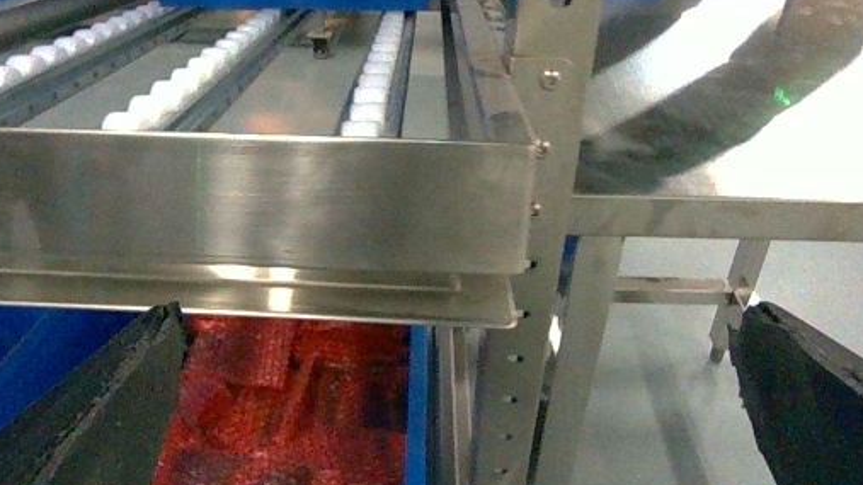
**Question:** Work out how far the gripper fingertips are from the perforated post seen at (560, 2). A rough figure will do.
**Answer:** 339 millimetres.

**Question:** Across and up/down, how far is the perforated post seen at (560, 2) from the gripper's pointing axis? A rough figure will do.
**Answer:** Right 85 millimetres, then down 48 millimetres.

